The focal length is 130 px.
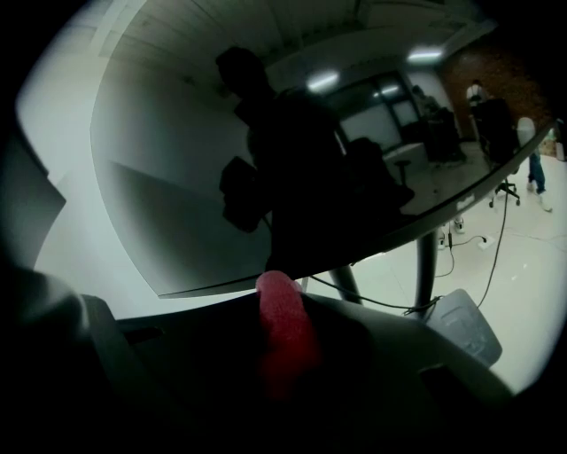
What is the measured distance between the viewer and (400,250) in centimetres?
111.5

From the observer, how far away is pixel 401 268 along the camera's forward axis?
95.3 cm

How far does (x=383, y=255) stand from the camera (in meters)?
1.210

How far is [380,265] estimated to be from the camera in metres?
1.136

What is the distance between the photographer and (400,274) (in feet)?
2.994

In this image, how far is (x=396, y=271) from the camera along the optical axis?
3.159ft

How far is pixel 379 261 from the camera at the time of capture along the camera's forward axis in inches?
46.87

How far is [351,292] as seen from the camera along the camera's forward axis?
27.8cm
